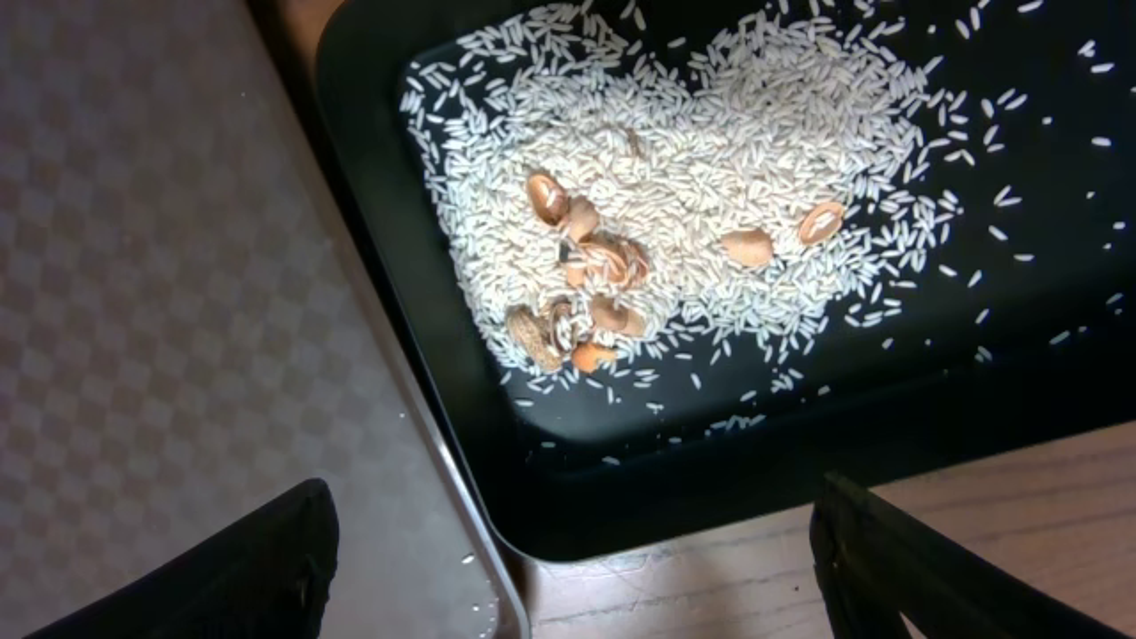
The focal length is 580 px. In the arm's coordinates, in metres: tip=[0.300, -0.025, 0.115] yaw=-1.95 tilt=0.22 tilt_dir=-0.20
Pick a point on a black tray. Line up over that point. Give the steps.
Black tray: pixel (925, 409)
Going straight down, the gripper lands at: (576, 343)
Offset right in the image ≈ 0.127 m
Offset up in the image ≈ -0.021 m
Image right, in the arm's axes = (cos(yaw), sin(yaw)) = (cos(-1.95), sin(-1.95)) = (-0.370, -0.929)
Image up, in the arm's axes = (-sin(yaw), cos(yaw)) = (0.929, -0.370)
Move = offset right * image right + offset up * image up = 0.127 * (-0.370, -0.929) + (-0.021) * (0.929, -0.370) = (-0.066, -0.110) m
Goal = tip + move = (0.300, -0.025) + (-0.066, -0.110) = (0.234, -0.135) m
Length of the move = sqrt((-0.066)^2 + (-0.110)^2) = 0.128 m
Lined up before moving (within 0.02 m)? 0.128 >= 0.02, so no
